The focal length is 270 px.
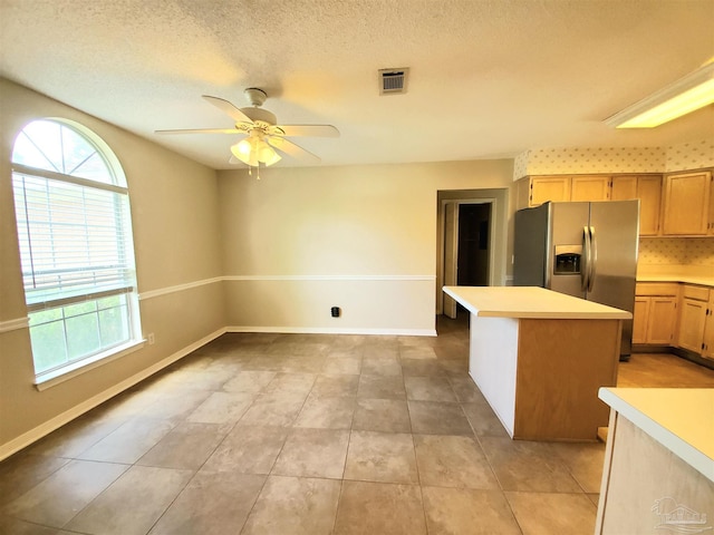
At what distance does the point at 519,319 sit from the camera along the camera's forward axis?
1820mm

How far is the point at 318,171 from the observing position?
3.97m

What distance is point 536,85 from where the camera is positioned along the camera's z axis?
1.92 meters

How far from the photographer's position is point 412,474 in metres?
1.62

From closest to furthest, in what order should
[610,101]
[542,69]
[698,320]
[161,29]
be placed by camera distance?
1. [161,29]
2. [542,69]
3. [610,101]
4. [698,320]

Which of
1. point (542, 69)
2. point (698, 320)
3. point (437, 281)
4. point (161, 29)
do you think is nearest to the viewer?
point (161, 29)

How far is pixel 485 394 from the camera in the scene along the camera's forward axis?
238cm

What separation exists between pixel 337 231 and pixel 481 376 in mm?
2603

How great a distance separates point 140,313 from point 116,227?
2.89ft

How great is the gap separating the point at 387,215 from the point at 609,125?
96.2 inches

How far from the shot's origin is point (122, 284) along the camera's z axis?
2.68 metres

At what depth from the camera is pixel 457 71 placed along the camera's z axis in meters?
1.77

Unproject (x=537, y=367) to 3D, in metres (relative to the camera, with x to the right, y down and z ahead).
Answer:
(1.21, 0.67, 1.83)

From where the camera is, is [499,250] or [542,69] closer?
[542,69]

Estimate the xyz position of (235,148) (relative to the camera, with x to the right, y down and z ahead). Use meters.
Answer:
(-0.89, -0.87, 2.00)

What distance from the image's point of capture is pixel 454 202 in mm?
4480

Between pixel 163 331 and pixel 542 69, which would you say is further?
pixel 163 331

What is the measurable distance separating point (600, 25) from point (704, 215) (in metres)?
3.20

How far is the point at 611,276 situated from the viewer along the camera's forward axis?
2957 mm

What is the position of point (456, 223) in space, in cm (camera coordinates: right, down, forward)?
(169, -74, 460)

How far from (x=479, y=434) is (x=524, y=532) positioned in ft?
2.20

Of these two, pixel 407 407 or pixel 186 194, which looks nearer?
pixel 407 407

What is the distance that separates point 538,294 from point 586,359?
0.63 metres
